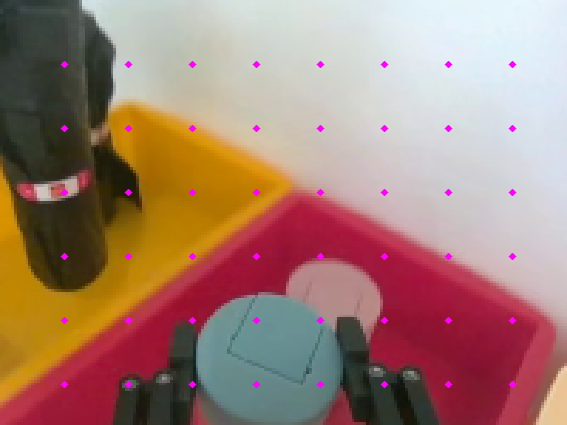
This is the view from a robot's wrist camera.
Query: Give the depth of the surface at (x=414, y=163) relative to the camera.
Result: Maybe 29.7 centimetres.
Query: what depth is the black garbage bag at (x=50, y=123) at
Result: Roughly 19.9 centimetres from the viewpoint.
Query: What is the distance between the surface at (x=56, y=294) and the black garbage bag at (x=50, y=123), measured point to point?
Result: Approximately 16.6 centimetres.
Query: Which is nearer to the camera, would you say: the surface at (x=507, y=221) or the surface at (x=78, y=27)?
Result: It looks like the surface at (x=78, y=27) is nearer.
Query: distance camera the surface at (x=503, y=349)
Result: The camera is 28.8 centimetres from the surface at (x=503, y=349).
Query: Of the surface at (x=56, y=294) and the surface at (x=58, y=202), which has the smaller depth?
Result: It's the surface at (x=58, y=202).
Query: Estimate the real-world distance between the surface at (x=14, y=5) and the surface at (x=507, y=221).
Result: Looks like 26.0 centimetres.
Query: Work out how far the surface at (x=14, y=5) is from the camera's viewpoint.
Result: About 16.6 centimetres from the camera.
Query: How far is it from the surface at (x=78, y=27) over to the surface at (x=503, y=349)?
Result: It's about 28.1 centimetres.
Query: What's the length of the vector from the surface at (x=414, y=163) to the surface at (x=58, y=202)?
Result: Roughly 20.3 centimetres.
